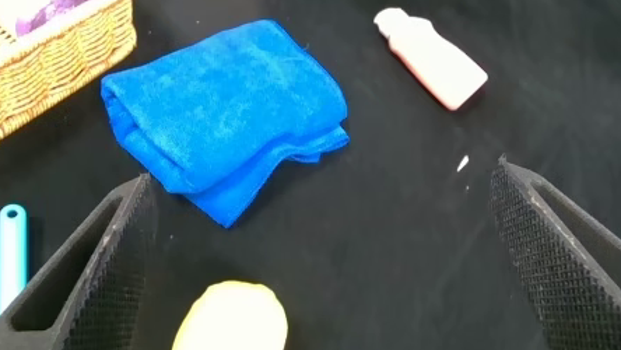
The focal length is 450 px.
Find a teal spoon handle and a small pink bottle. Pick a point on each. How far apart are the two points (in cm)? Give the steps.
Teal spoon handle: pixel (13, 256), depth ≈ 26.3 cm
Small pink bottle: pixel (431, 56), depth ≈ 41.1 cm
Difference across the image ≈ 33.5 cm
Depth difference = 41.1 - 26.3 = 14.8 cm
Straight-line distance = sqrt(difference across the image^2 + depth difference^2) = sqrt(33.5^2 + 14.8^2) = 36.6 cm
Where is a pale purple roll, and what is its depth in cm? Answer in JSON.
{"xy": [55, 0], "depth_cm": 29.4}
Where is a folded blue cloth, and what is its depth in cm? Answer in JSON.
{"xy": [225, 114], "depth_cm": 30.7}
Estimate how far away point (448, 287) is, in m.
0.340
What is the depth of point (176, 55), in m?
0.327
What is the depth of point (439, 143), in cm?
40.1
